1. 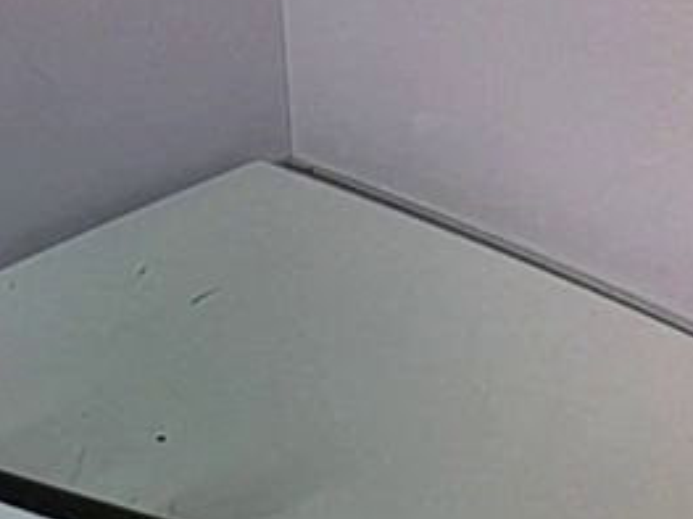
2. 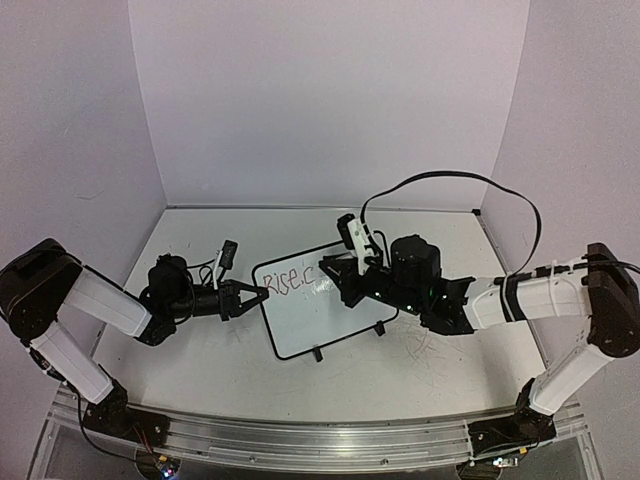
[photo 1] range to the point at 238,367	21.2 inches
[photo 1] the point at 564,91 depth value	24.6 inches
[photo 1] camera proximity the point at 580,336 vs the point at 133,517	The point at 133,517
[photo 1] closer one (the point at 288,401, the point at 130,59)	The point at 288,401
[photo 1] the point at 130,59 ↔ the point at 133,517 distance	23.2 inches
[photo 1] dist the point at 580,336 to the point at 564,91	7.0 inches
